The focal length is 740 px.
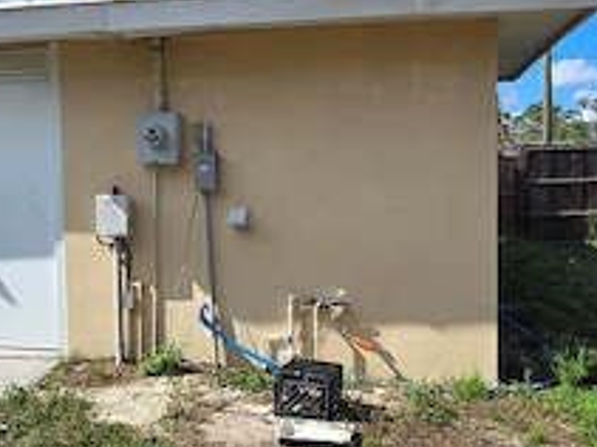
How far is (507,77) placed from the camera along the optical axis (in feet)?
21.7

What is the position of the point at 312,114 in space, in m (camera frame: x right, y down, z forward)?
(0.07, -0.64, 4.33)

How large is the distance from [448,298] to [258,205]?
1237 mm

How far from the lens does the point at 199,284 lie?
4572 mm

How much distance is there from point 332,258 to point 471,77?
1.30m

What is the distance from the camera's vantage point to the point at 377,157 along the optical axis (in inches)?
169

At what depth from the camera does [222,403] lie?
160 inches

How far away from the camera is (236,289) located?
453 centimetres

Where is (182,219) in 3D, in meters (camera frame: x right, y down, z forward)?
(-0.73, -0.03, 4.53)

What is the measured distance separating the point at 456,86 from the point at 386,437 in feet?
6.37

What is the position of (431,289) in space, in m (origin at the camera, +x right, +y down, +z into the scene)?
(0.76, 0.38, 4.34)

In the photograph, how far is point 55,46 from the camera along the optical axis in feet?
15.1

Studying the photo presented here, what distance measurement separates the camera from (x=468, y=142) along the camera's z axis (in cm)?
419

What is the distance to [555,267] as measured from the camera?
8.68 meters

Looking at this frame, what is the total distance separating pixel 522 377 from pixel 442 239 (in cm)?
106

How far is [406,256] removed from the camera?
433cm

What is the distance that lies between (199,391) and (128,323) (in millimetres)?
751

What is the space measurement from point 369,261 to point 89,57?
212 centimetres
